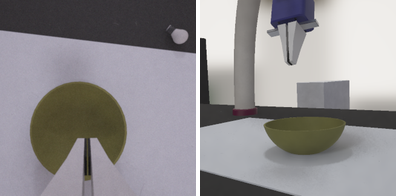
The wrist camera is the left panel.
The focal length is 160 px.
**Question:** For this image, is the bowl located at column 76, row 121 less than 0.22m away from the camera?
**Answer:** No

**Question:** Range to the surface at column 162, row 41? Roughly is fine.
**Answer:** About 30cm

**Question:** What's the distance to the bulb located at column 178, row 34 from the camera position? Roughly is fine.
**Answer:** About 28cm

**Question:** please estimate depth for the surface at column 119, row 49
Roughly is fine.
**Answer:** About 30cm

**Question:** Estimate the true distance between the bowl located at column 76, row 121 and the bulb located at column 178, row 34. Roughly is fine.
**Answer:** About 22cm

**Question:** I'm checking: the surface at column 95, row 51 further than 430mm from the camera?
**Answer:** No

